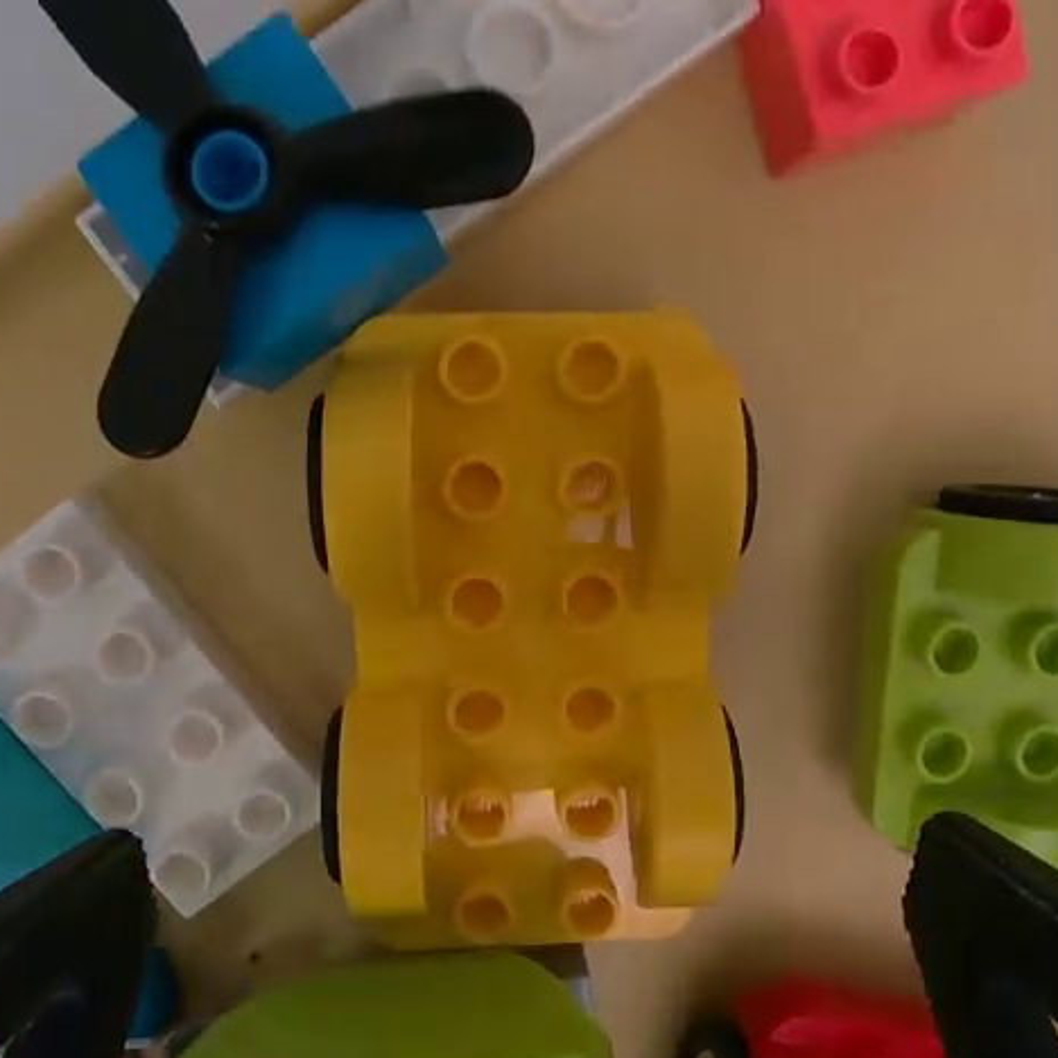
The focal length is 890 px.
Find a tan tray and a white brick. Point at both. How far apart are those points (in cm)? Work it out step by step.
Tan tray: at (835, 295), depth ~ 14.9 cm
White brick: at (123, 699), depth ~ 13.9 cm
Difference in the image plane ~ 13.4 cm
Depth difference = 14.9 - 13.9 = 1.0 cm
Straight-line distance = sqrt(difference in the image plane**2 + depth difference**2) = sqrt(13.4**2 + 1.0**2) = 13.4 cm
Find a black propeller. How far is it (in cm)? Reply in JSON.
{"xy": [233, 179], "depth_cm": 10.4}
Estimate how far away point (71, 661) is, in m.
0.138
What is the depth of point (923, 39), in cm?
12.5
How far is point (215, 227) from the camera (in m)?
0.102
